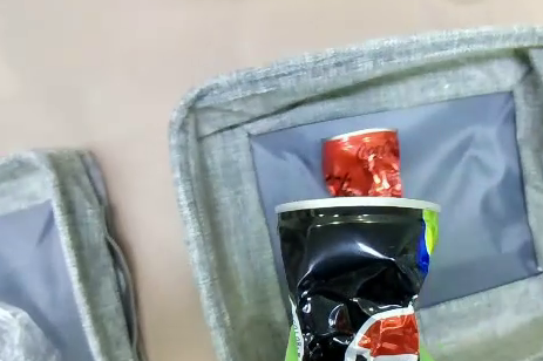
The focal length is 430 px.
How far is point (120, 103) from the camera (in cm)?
28.2
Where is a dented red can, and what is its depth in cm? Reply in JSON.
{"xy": [361, 164], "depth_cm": 25.8}
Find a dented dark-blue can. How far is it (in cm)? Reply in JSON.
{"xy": [355, 334], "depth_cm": 11.0}
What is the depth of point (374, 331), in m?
0.11
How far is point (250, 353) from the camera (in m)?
0.30
